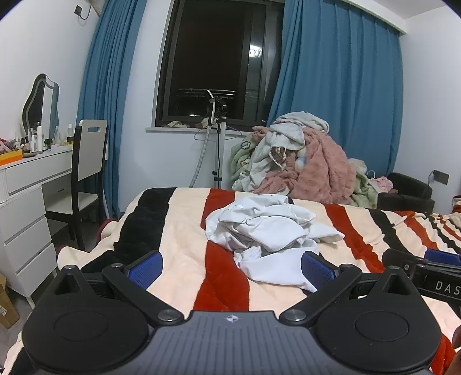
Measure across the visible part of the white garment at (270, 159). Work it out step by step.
Real size ≈ 23.0 cm
Edge pixels: (256, 146), (281, 170)
Size in the image = √((281 - 256)² + (170 - 146)²) = 35 px
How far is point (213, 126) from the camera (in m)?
1.51
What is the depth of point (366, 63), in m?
1.46
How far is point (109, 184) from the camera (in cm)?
171.3
